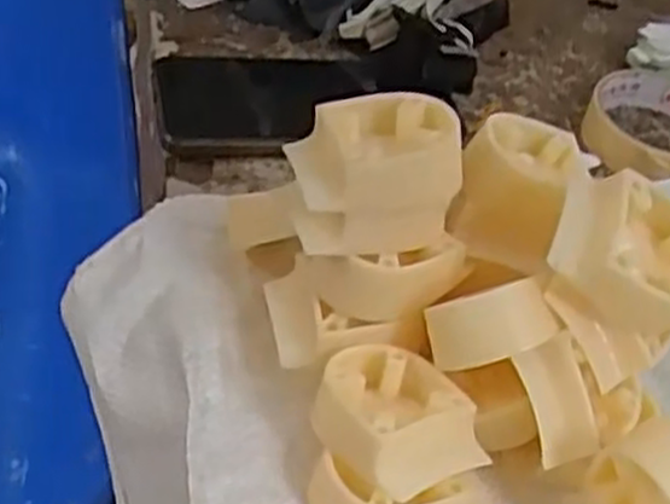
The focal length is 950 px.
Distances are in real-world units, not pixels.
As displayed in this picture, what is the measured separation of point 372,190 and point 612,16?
1.335 ft

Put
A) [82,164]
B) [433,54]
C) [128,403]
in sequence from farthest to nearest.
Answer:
1. [82,164]
2. [433,54]
3. [128,403]

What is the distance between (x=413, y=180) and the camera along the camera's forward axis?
341mm

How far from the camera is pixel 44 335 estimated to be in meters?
0.707

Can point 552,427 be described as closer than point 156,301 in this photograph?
Yes

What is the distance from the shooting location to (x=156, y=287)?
16.00 inches

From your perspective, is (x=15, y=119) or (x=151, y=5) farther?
(x=15, y=119)

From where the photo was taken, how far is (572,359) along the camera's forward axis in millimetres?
337

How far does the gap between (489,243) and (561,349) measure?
0.065 metres

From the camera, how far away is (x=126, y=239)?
0.431 metres

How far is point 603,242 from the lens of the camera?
1.073ft

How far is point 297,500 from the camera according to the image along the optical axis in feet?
1.132

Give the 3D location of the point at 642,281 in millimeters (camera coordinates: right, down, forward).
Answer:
(107, 10, 329)

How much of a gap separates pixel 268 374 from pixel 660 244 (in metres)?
0.159

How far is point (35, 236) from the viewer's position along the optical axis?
0.766 m

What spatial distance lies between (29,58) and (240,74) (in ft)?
1.129

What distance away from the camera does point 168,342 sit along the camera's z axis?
0.383 m

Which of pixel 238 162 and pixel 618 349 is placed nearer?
pixel 618 349

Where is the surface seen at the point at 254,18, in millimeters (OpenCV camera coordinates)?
(-50, -145, 600)

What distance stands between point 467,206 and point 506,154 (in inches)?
1.06

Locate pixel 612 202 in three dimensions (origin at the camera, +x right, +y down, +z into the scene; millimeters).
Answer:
(99, -18, 338)

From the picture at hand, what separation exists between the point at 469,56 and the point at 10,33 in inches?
17.52

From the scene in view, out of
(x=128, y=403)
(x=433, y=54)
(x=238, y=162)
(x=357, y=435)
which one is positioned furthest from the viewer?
(x=433, y=54)
